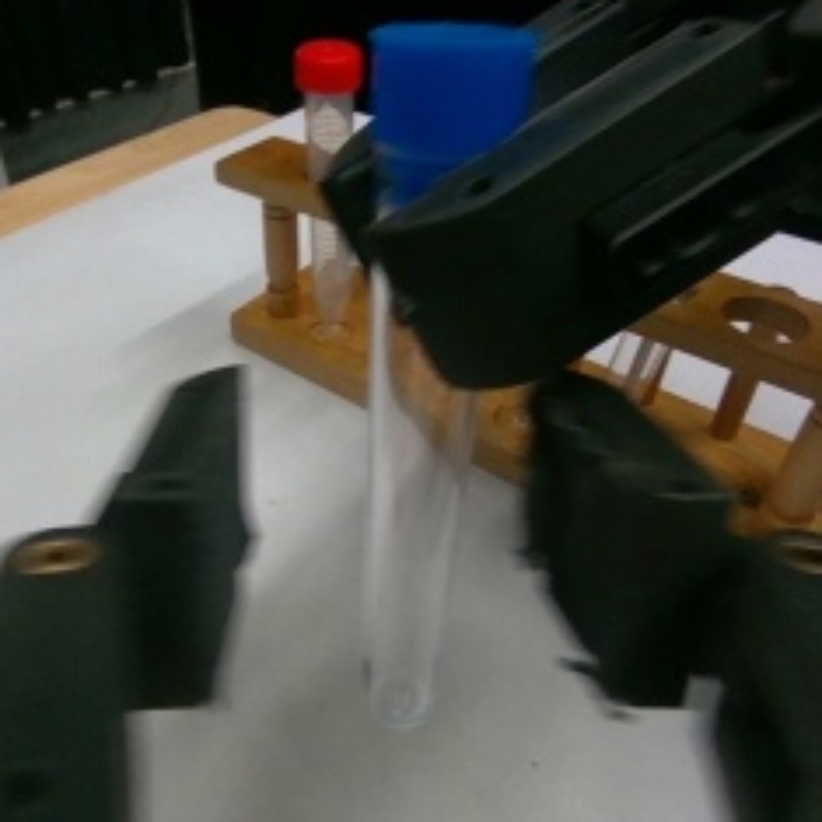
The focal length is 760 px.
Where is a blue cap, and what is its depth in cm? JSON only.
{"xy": [449, 68], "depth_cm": 7.3}
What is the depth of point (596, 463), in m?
0.077
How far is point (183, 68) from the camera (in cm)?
253.5
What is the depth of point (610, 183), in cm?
7.5
